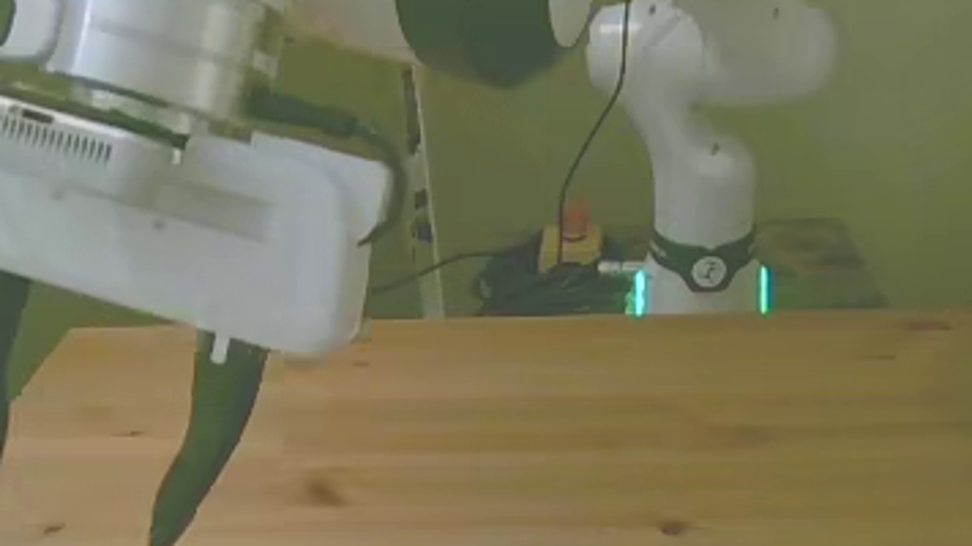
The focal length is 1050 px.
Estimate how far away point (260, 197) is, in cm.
39.9
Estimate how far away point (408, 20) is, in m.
0.440
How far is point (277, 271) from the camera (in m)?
0.398
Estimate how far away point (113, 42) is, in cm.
37.3
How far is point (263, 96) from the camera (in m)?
0.405
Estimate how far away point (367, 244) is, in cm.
41.9
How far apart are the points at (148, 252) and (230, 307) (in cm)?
3.9
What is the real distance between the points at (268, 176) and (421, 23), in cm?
9.8
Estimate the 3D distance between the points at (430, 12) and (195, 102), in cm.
10.4
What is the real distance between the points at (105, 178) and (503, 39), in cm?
16.7
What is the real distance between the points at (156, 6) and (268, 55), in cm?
4.6
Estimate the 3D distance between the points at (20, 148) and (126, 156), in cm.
4.6
